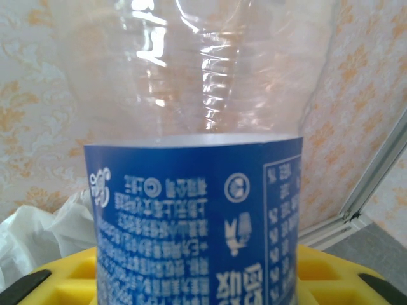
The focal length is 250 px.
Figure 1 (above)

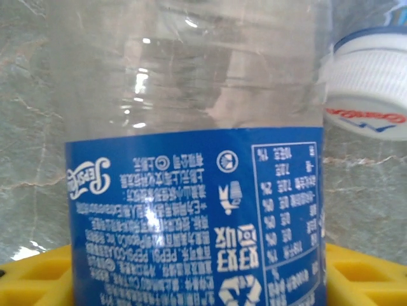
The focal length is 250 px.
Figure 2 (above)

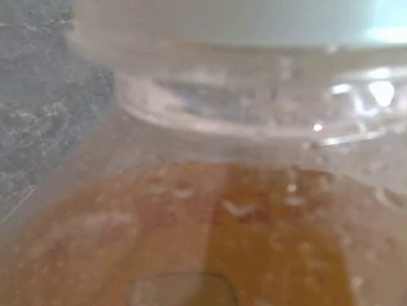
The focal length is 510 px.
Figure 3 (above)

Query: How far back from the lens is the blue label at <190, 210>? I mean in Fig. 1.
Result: 4.5 cm
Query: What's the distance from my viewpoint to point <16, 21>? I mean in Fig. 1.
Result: 17.3 cm
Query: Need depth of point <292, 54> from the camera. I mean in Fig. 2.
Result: 10.1 cm
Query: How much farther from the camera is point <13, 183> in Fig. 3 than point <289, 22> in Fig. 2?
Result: 27.5 cm
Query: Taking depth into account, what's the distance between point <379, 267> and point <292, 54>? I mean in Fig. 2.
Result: 8.0 cm
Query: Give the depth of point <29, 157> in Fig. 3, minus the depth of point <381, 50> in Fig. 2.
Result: 33.2 cm
